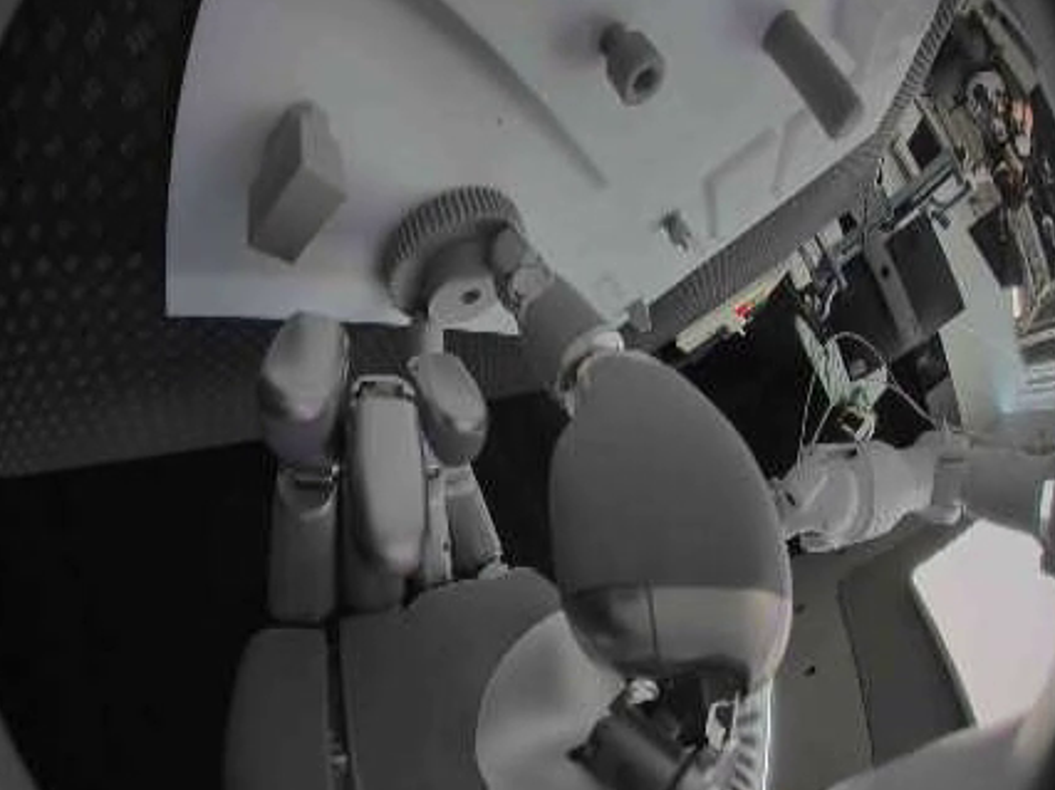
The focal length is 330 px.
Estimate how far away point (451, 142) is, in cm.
9.2
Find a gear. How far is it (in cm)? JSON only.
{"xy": [447, 243], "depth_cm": 11.9}
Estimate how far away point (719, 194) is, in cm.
17.6
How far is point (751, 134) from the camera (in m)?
0.14
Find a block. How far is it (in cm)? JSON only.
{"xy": [295, 182], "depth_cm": 5.2}
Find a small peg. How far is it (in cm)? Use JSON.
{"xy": [632, 63], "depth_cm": 5.9}
